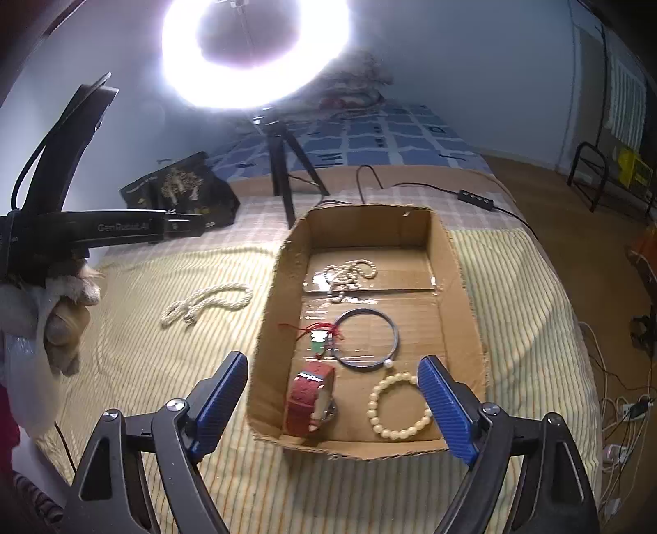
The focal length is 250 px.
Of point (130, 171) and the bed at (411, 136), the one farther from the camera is the bed at (411, 136).
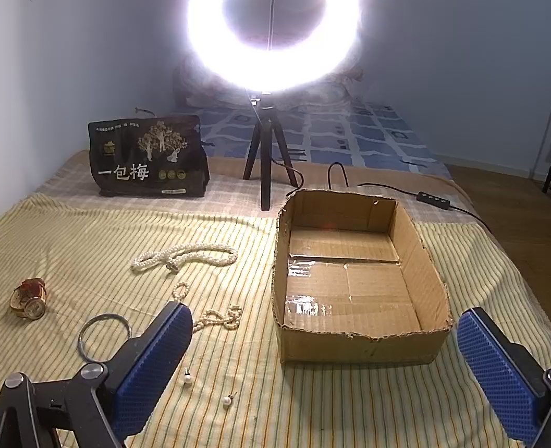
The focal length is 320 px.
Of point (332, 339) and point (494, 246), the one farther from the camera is point (494, 246).
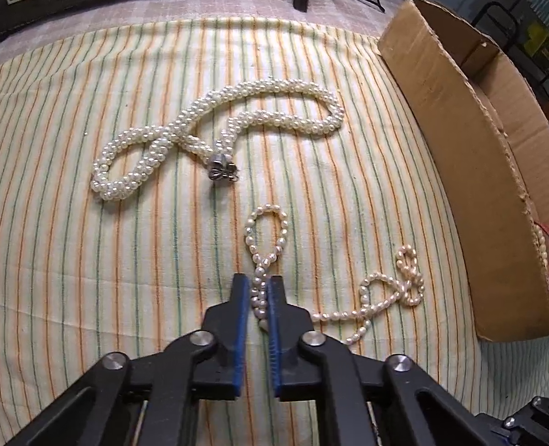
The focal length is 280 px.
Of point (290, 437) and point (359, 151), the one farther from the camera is point (359, 151).
